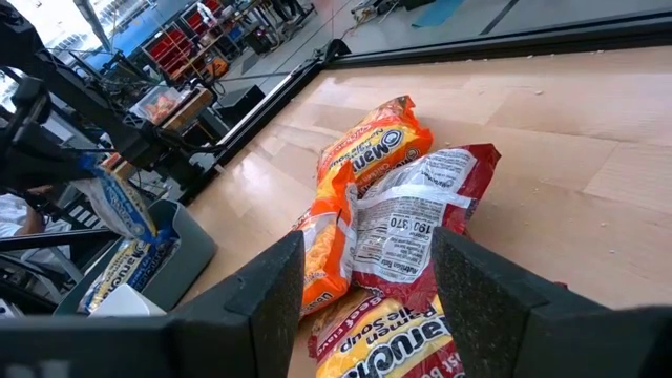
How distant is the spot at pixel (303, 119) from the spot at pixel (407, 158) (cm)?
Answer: The distance is about 35.0 cm.
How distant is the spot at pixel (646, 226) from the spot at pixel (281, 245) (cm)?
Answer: The distance is about 20.7 cm.
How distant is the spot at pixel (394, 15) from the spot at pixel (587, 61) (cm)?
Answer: The distance is about 372.9 cm.
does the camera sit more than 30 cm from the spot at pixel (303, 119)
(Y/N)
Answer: Y.
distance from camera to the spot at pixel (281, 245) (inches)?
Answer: I'd estimate 3.6 in.
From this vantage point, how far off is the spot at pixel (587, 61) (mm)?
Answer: Maybe 298 mm.
